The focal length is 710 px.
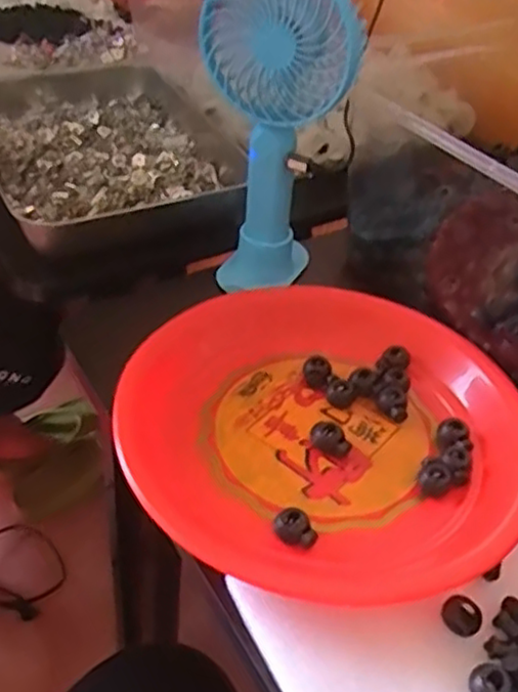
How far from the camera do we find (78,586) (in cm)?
111.4

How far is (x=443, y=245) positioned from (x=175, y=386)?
8.58 inches

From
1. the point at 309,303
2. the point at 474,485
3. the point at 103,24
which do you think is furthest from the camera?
the point at 103,24

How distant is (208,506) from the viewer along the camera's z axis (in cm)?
36.5

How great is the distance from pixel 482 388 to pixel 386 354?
2.53 inches

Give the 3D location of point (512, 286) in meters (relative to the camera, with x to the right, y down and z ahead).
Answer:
(0.164, -0.039, 0.462)

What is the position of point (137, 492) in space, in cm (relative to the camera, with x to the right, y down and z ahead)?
(-5.9, 7.1, 34.9)

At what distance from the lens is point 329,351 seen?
0.47 meters

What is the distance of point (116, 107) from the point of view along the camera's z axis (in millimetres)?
690

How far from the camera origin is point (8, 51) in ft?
2.41

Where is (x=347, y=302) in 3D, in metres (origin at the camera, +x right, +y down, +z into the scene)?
(0.059, -0.029, 0.474)

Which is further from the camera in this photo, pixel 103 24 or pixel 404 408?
pixel 103 24

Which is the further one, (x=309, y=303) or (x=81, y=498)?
(x=81, y=498)

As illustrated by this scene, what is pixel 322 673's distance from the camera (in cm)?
31.9

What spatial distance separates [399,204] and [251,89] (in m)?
0.16

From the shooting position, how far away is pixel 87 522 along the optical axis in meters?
1.17

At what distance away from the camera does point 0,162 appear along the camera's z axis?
0.59 m

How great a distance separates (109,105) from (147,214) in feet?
0.76

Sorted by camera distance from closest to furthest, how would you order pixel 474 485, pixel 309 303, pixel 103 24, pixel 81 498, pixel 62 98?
pixel 474 485 < pixel 309 303 < pixel 62 98 < pixel 103 24 < pixel 81 498

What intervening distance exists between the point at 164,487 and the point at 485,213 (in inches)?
11.60

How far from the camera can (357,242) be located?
1.737 feet

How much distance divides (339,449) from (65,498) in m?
0.90
